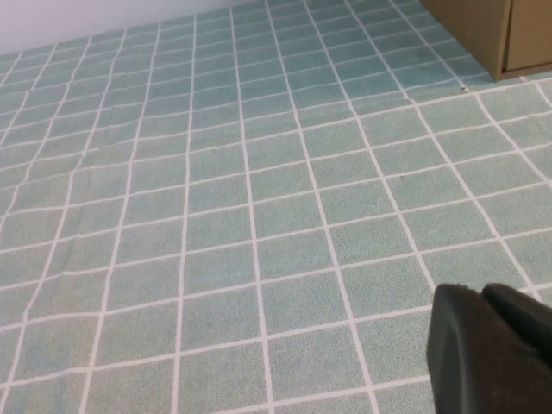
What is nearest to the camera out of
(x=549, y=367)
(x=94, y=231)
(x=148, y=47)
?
(x=549, y=367)

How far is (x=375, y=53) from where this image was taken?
20.55 inches

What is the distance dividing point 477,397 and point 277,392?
0.20 m

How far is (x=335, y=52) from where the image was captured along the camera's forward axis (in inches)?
21.22

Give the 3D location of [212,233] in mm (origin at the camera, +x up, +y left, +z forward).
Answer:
(-13, 40, 356)

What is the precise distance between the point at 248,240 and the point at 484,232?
0.478 ft

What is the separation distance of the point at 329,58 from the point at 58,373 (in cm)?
38.7

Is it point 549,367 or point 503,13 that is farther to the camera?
point 503,13

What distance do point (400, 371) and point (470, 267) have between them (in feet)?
0.26

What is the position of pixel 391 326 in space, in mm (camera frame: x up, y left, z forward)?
(-59, -63, 275)

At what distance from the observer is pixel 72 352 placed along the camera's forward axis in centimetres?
29.7

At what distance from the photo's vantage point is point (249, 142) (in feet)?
1.43

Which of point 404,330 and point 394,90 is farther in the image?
point 394,90

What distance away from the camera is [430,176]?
36.4cm

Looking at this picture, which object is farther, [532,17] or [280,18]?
[280,18]

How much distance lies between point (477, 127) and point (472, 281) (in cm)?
15.6

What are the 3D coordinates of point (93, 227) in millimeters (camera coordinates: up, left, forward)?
(-10, 129, 382)

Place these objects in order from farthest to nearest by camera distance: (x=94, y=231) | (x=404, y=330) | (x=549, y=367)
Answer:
(x=94, y=231) → (x=404, y=330) → (x=549, y=367)

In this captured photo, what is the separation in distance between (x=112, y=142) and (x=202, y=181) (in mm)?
119

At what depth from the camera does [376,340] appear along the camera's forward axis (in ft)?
0.89

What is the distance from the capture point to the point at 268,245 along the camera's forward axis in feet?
1.11

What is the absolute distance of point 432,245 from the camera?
315 millimetres

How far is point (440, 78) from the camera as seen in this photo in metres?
0.46
